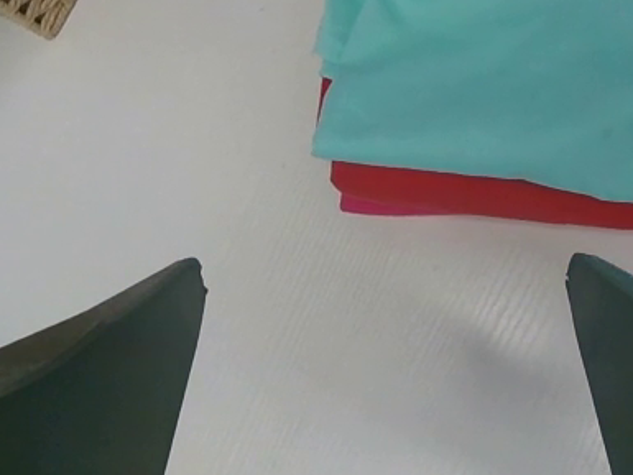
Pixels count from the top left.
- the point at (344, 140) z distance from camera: 0.332 m.
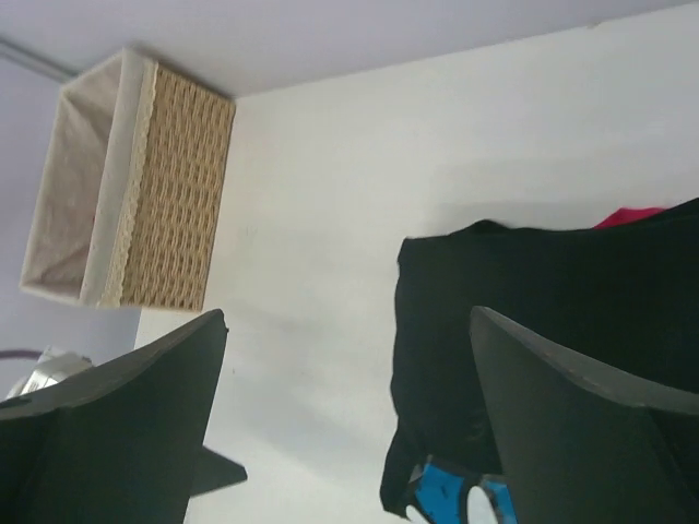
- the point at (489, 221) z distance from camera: 0.420 m.
